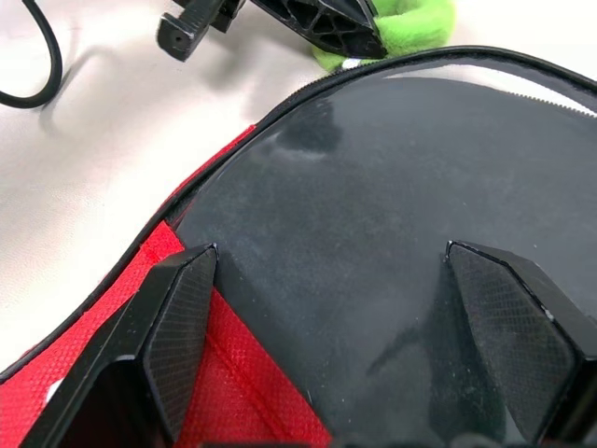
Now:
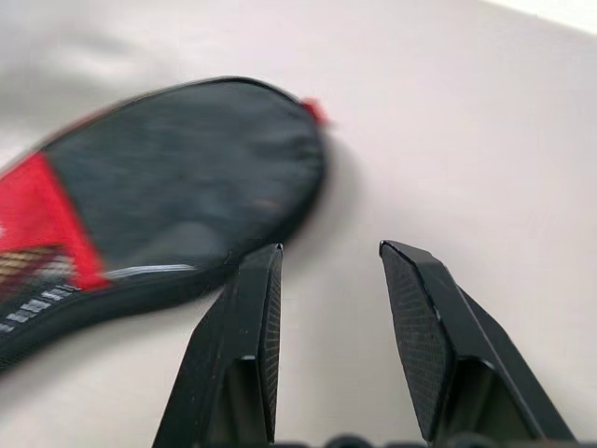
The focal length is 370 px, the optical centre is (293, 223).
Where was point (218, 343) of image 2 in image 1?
on the gripper
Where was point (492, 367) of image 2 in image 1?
on the gripper
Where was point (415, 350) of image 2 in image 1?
on the gripper
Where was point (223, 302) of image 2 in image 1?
on the gripper
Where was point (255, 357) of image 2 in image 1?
on the gripper
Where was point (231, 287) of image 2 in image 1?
on the gripper
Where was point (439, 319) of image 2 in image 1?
on the gripper
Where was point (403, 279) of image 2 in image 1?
on the gripper
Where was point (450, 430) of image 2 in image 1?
on the gripper
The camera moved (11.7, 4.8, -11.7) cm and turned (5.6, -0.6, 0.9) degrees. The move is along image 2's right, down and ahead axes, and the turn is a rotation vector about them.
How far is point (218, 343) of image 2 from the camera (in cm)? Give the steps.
Same point in image 1: it moves with the camera, so can't triangulate
Depth by eye: about 6.3 cm
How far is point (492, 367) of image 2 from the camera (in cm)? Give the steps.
Same point in image 1: it moves with the camera, so can't triangulate
Depth by eye: about 5.8 cm
